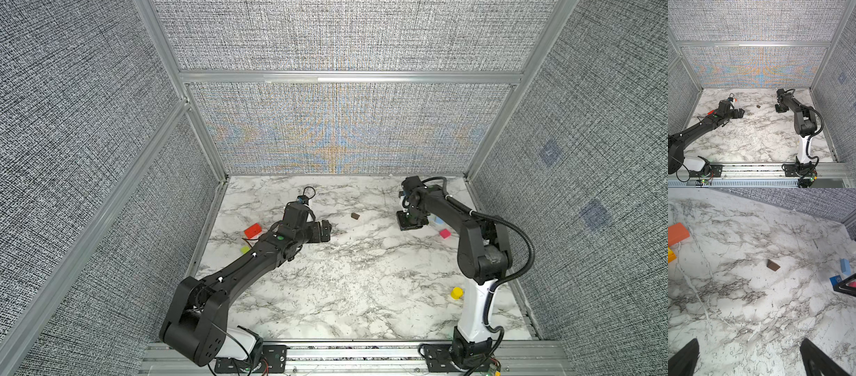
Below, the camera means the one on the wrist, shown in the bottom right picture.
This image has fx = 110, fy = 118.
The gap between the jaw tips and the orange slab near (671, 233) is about 261 millimeters.
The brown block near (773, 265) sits 230 millimeters from the gripper's fingertips.
